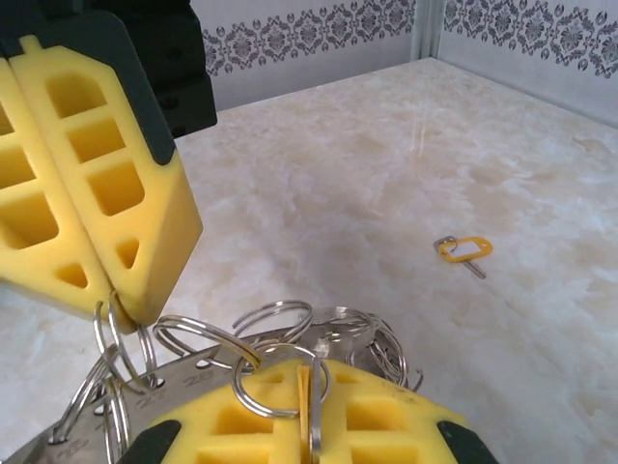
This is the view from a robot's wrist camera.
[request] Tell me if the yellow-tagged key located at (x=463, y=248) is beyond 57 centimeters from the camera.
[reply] No
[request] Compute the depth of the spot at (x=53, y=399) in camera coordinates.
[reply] The depth is 25.6 centimeters.
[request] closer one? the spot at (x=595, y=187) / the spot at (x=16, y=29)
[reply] the spot at (x=16, y=29)
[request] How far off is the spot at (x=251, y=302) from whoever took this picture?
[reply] That's 30.5 centimeters.
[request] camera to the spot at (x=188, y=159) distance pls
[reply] Looks like 49.2 centimeters.
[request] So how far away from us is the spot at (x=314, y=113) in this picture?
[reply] 56.3 centimeters.
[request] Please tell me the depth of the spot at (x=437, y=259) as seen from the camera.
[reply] It's about 32.3 centimeters away.
